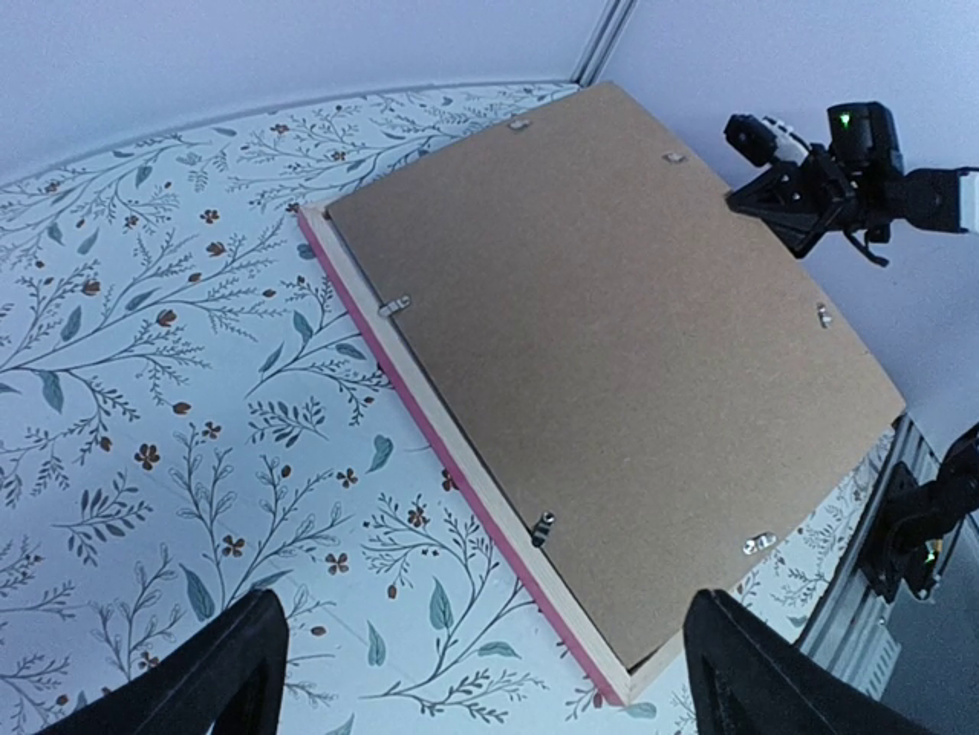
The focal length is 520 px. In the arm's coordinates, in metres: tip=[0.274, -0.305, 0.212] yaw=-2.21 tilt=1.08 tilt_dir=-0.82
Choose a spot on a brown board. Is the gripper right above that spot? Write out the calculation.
Brown board: at (620, 337)
Where the gripper would land: (365, 652)
Gap right in the image ≈ 0.143 m
Gap up in the image ≈ 0.201 m
Image right, in the arm's axes = (cos(yaw), sin(yaw)) = (cos(-2.21), sin(-2.21)) = (-0.597, -0.803)
Image up, in the arm's axes = (-sin(yaw), cos(yaw)) = (0.803, -0.597)
Move = gap right · image right + gap up · image up = 0.143 · (-0.597, -0.803) + 0.201 · (0.803, -0.597) = (0.076, -0.235) m
New position = tip + move = (0.274, -0.305) + (0.076, -0.235) = (0.350, -0.540) m
Length of the move = √(0.076² + (-0.235)²) = 0.247 m
Lined up (within 0.02 m)? 0.247 ≥ 0.02, so no
